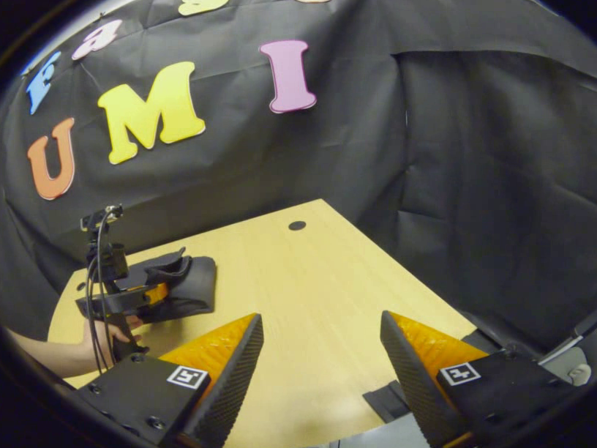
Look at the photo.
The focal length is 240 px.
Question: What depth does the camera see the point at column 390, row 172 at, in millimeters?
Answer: 875 mm

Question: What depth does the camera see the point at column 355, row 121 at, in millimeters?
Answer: 774 mm

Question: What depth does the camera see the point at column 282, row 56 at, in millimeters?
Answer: 589 mm

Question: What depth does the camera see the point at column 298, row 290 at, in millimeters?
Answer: 464 mm

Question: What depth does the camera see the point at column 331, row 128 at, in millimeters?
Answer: 770 mm

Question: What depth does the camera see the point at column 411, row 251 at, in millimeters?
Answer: 1031 mm

